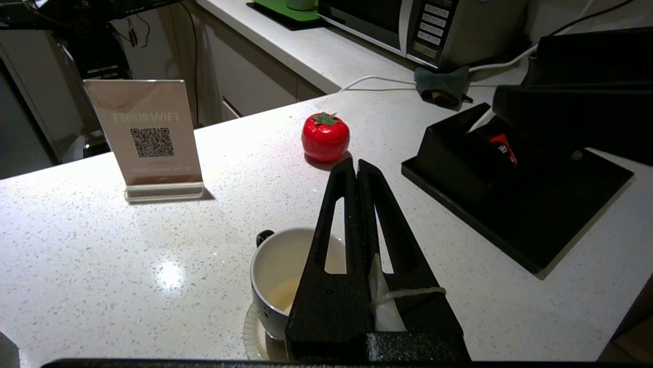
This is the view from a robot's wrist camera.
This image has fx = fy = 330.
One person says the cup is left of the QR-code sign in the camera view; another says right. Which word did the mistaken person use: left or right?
left

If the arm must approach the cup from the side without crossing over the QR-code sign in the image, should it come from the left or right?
right

